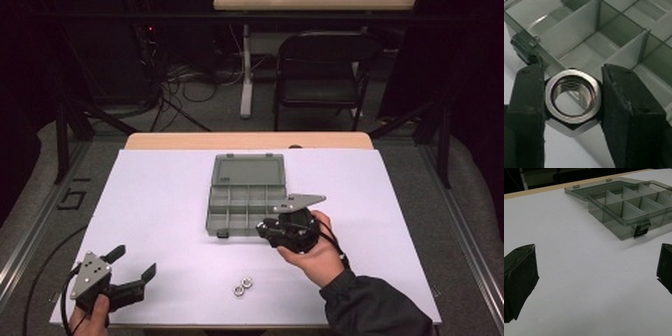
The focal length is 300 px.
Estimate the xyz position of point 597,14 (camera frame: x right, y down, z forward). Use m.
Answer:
(0.007, -0.058, 0.253)

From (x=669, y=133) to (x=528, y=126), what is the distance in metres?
0.034

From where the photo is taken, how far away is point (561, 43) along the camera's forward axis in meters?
0.244

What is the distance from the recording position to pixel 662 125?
0.251ft

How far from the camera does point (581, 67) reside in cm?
25.3

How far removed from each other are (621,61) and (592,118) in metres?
0.131

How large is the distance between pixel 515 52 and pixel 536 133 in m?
0.176

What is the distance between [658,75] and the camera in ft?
0.808

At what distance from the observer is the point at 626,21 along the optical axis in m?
0.231

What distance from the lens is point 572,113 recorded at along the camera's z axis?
9.14 inches

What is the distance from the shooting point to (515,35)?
0.226m

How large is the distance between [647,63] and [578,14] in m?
0.067

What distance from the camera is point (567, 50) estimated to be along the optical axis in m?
0.256

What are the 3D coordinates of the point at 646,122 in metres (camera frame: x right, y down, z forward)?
(0.014, 0.009, 0.076)

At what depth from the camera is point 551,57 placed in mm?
211

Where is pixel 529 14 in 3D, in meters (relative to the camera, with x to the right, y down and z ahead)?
(-0.052, -0.061, 0.260)

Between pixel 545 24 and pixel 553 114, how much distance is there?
0.628ft

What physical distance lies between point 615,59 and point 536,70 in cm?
12.2
